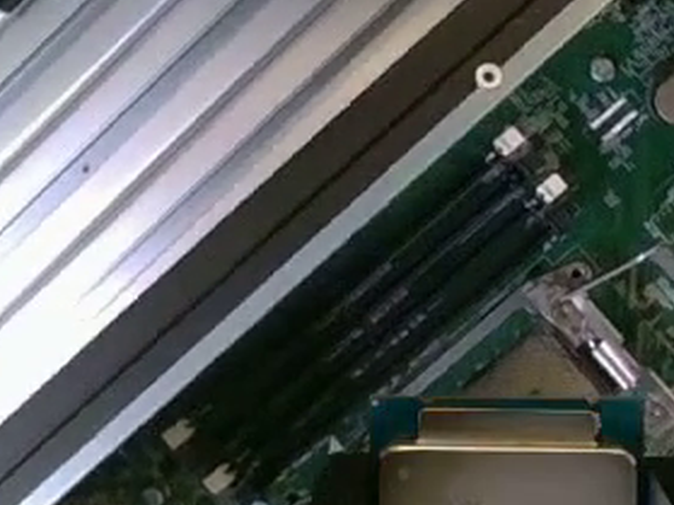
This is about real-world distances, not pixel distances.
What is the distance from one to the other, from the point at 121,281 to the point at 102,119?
0.202 feet

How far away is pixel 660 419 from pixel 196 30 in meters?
0.216

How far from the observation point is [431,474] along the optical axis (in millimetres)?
139

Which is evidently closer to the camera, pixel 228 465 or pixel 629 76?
pixel 629 76

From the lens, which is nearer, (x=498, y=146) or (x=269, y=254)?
(x=269, y=254)

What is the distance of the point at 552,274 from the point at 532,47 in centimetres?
15.9

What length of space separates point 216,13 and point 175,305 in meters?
0.200

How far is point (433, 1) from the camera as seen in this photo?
34.2 centimetres

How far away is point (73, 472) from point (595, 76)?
0.209 metres

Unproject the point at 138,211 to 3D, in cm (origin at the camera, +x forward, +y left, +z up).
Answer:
(36.6, 7.4, 1.6)

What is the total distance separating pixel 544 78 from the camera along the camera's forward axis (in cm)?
31.4

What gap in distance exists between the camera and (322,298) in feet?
1.081

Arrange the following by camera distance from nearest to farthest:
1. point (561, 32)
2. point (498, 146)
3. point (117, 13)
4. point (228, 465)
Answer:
point (561, 32), point (498, 146), point (228, 465), point (117, 13)

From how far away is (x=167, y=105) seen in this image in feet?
1.183

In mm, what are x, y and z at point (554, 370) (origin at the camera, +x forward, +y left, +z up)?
(314, -73, -39)

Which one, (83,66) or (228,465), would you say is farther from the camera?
(83,66)

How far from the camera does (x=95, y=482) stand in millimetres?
350

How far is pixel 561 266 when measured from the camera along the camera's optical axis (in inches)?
12.51

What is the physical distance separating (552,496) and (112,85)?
0.894 ft

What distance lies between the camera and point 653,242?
31.3 centimetres

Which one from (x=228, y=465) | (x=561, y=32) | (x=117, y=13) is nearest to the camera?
(x=561, y=32)

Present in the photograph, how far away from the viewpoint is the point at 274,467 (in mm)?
336

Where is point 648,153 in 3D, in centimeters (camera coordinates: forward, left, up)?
(31.1, -10.5, 3.3)
